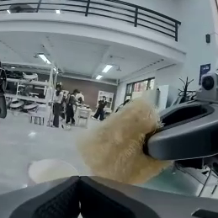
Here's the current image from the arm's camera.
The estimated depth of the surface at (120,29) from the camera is 280 centimetres.
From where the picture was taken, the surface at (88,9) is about 276 centimetres away.
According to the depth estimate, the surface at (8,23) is 223 centimetres from the camera.
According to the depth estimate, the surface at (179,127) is 11 centimetres from the camera.
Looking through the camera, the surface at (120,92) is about 498 centimetres away.
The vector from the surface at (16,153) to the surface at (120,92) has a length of 477 centimetres.
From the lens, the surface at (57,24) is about 254 centimetres away.
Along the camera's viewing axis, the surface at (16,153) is 33 centimetres out.
